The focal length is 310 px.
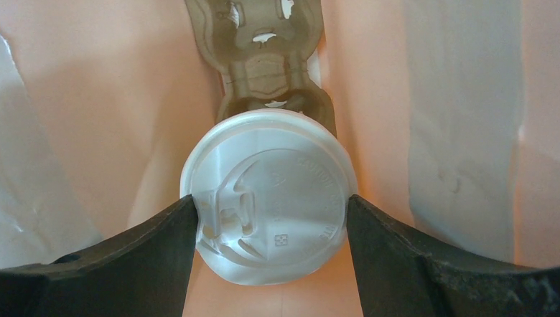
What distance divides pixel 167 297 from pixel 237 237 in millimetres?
46

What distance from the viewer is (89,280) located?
60mm

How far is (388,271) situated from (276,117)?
76 millimetres

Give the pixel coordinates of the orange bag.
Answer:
(74,95)

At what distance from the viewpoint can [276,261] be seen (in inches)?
5.86

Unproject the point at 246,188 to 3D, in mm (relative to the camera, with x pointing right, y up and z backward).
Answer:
(-15, -14, -140)

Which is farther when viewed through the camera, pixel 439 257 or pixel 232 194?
pixel 232 194

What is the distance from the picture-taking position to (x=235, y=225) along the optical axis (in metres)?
0.14

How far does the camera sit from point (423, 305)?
0.07 m

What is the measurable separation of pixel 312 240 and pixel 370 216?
4.3cm

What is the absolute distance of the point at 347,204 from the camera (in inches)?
5.75

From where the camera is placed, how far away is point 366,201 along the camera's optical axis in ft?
0.42

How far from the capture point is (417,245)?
0.08 m

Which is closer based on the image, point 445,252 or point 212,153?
point 445,252

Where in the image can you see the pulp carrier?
[268, 52]

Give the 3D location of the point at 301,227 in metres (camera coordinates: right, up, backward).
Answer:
(0.010, -0.033, -0.147)

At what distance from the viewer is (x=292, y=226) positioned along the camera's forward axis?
0.15m

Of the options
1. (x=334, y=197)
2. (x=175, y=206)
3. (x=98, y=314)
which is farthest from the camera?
(x=334, y=197)

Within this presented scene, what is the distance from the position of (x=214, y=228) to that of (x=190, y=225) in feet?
0.04

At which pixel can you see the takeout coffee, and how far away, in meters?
(269, 195), 0.143 meters
